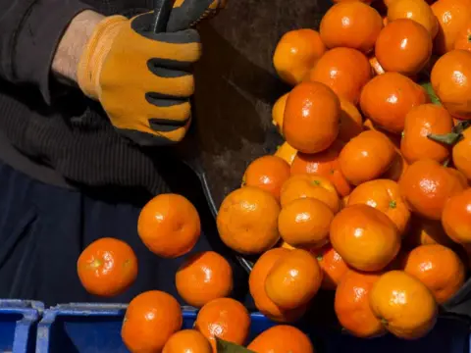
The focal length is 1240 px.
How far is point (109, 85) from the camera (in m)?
1.285
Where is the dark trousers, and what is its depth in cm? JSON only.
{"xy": [59, 234], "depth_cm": 147.3}
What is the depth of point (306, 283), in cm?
110.5
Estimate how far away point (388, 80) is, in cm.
123.0
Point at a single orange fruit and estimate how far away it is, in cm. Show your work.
Pixel: (261, 289)
Edges: (260, 256), (280, 322)
Apparent size = sqrt((280 - 260)^2 + (322 - 256)^2) = 69 px
Actual size ≈ 6.4 cm
Distance = focal length * actual size / apparent size = 1240 * 6.4 / 69 = 115.0 cm
